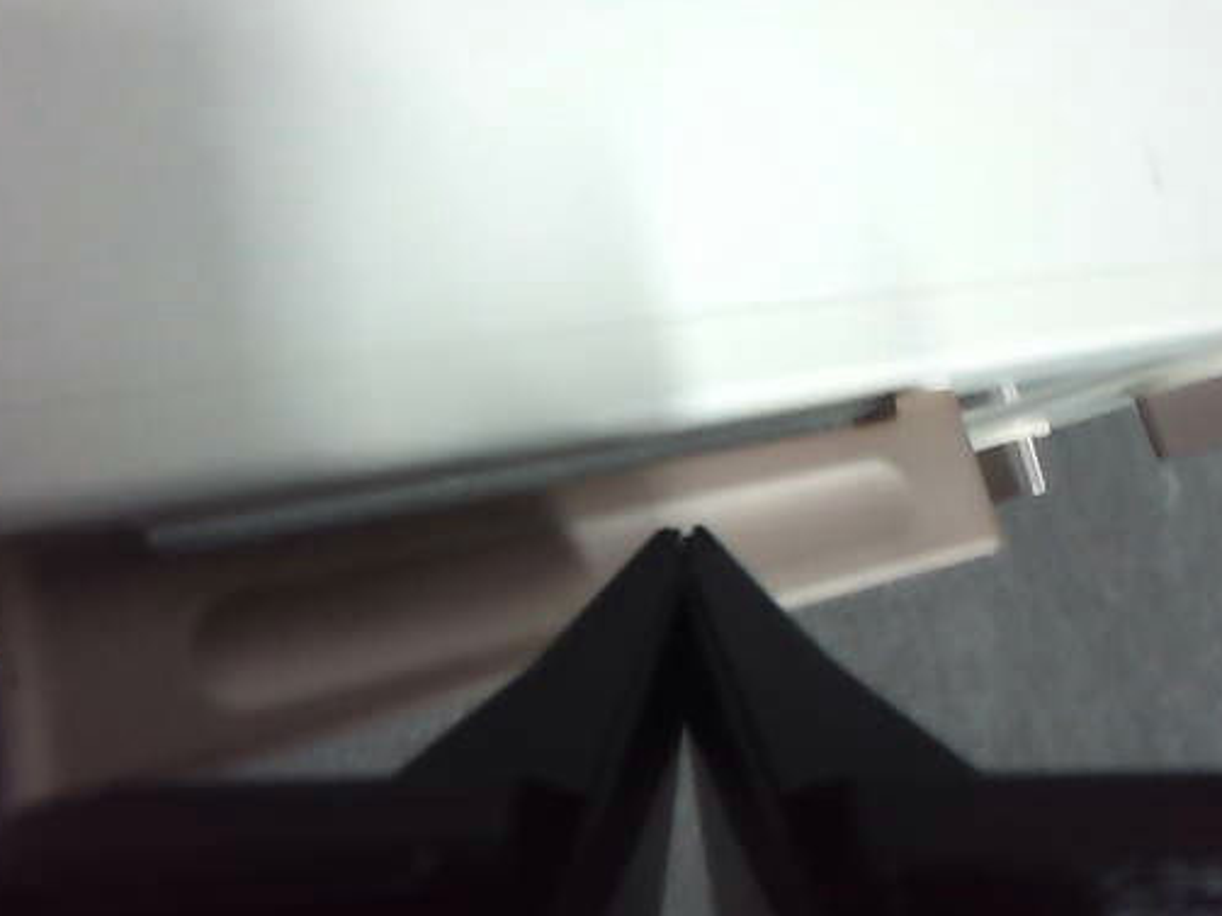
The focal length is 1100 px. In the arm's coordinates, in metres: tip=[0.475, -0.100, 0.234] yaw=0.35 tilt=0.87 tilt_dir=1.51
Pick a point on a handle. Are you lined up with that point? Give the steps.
Handle: at (521, 572)
Going straight down, the gripper lands at: (352, 740)
Gap right in the picture ≈ -0.012 m (measured in the arm's xy plane; from this camera angle, the point appears right of the landing spot)
Gap up in the picture ≈ 0.008 m
Picture right, in the arm's axes = (cos(yaw), sin(yaw)) = (cos(0.35), sin(0.35)) = (0.939, 0.343)
Picture up, in the arm's axes = (-sin(yaw), cos(yaw)) = (-0.343, 0.939)
Move = gap right × picture right + gap up × picture up = -0.012 × (0.939, 0.343) + 0.008 × (-0.343, 0.939) = (-0.014, 0.003) m
Target = tip + move = (0.475, -0.100) + (-0.014, 0.003) = (0.461, -0.097) m
Length of the move = √((-0.014)² + 0.003²) = 0.014 m
Lined up (within 0.02 m)? 0.014 < 0.02, so yes
